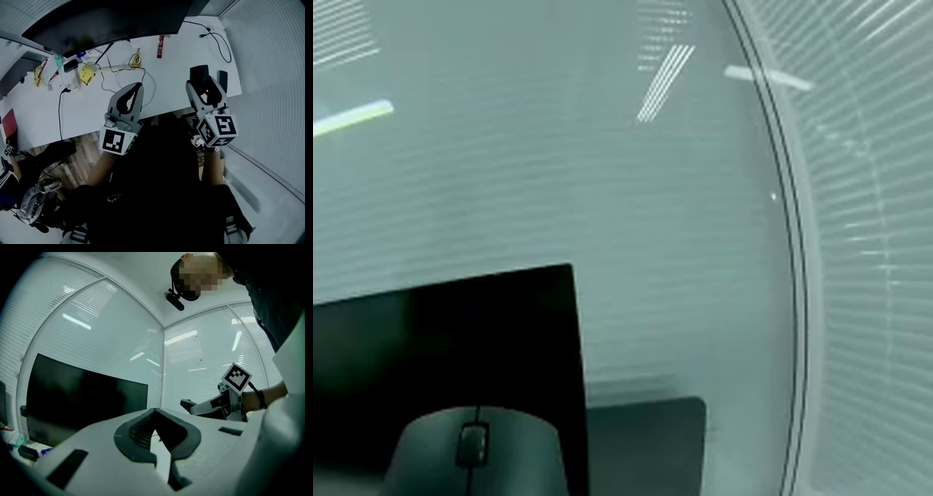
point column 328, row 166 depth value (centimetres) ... 48.3
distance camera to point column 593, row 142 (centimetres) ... 59.9
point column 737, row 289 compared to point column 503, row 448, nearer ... point column 503, row 448
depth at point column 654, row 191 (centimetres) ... 61.2
